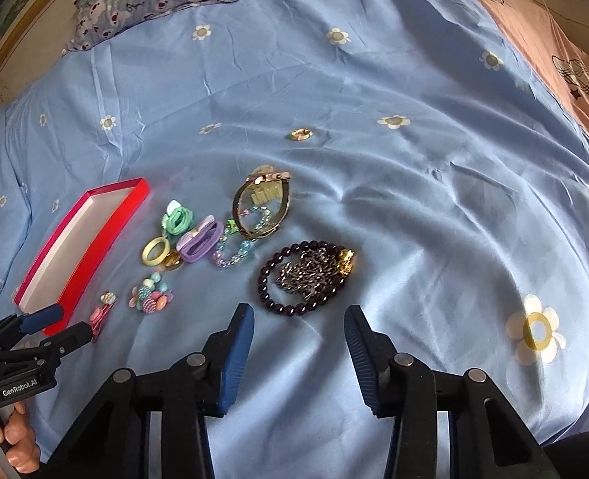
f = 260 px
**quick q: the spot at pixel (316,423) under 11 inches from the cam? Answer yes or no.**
yes

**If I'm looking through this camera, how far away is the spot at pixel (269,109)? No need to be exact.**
16 inches

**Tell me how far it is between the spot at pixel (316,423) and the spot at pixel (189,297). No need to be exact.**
5 inches

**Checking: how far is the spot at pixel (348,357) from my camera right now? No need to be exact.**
5 inches

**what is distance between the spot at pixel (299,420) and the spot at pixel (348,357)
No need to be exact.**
2 inches

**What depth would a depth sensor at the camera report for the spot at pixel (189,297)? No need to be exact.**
8 inches

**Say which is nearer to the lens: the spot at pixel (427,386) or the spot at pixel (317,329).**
the spot at pixel (427,386)

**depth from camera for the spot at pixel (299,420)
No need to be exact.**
5 inches

